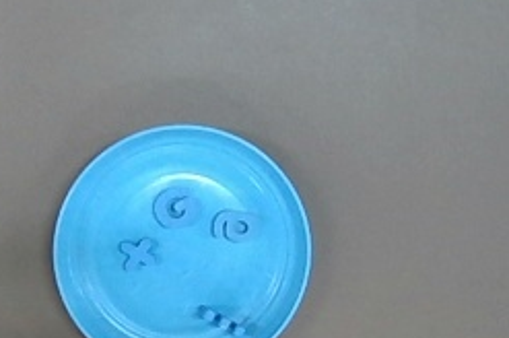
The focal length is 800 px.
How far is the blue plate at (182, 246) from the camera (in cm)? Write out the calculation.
Real span ≈ 19.7 cm
Edge pixels: (54, 252), (310, 252)
Span in the image = 310 - 54 = 256 px
Depth = focal length * real span / span in the image = 800 * 19.7 / 256 = 61.6 cm
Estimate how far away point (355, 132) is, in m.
0.625
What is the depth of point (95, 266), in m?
0.627
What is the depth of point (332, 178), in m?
0.630
